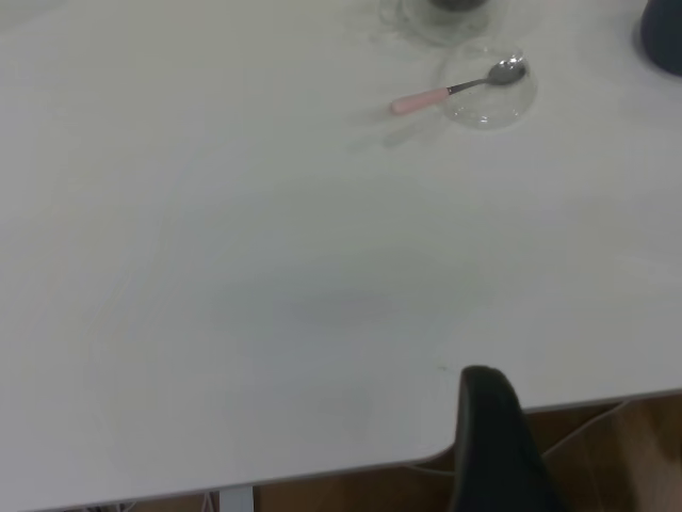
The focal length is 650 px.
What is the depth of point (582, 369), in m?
0.472
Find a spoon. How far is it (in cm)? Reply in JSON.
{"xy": [507, 72], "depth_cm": 58.3}
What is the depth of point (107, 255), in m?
0.521
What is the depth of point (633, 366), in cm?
47.2
